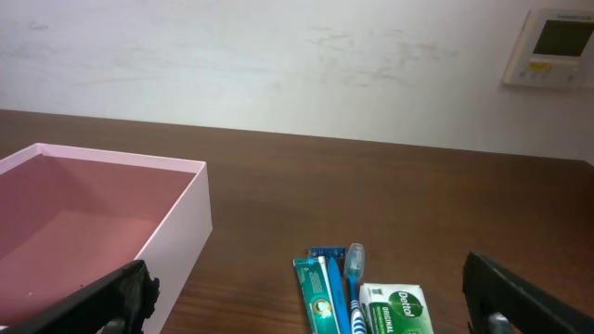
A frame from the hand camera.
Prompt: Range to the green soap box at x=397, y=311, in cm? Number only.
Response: 24.3

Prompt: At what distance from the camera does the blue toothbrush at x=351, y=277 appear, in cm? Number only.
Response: 29.3

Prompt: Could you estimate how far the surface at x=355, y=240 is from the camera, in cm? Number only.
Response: 36.3

